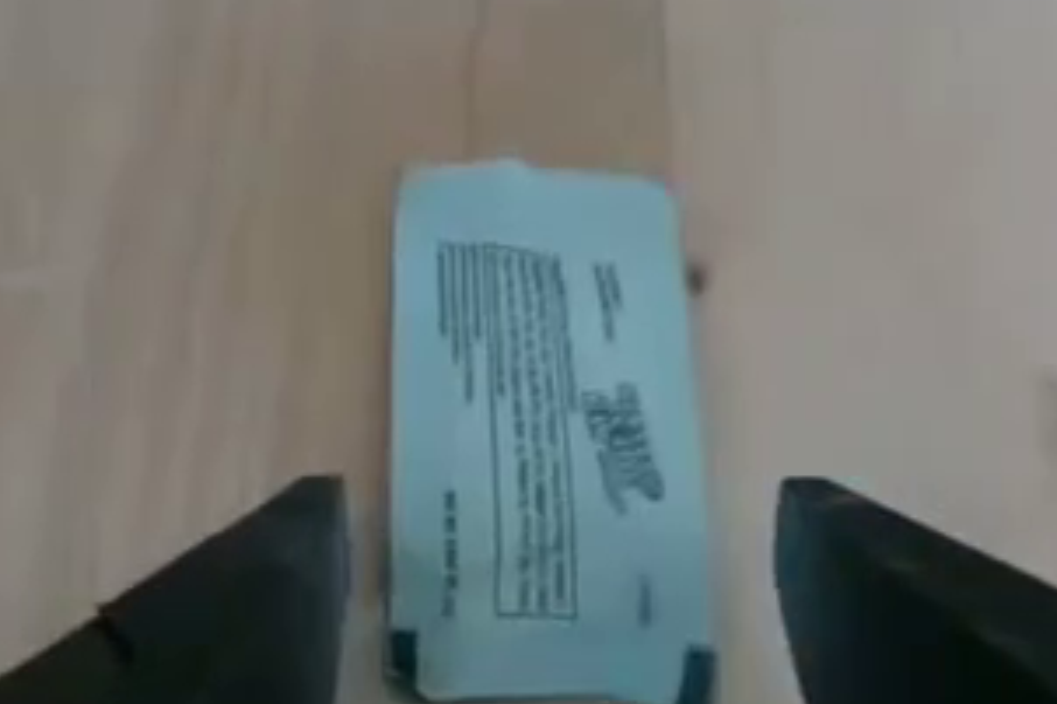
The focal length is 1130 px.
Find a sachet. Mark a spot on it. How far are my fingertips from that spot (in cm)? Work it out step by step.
Where the fingertips would meet: at (556, 518), depth ~ 10.9 cm
Sachet: at (544, 436), depth ~ 11.7 cm
Forward = object depth - fingertip depth = 11.7 - 10.9 = 0.8 cm
Right of the fingertips ~ 0.0 cm
Down from the fingertips ~ -0.7 cm
Total distance = sqrt(forward**2 + right**2 + down**2) = sqrt(0.8**2 + 0.0**2 + (-0.7)**2) = 1.1 cm
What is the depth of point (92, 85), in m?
0.125
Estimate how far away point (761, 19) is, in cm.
15.2
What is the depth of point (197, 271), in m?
0.118
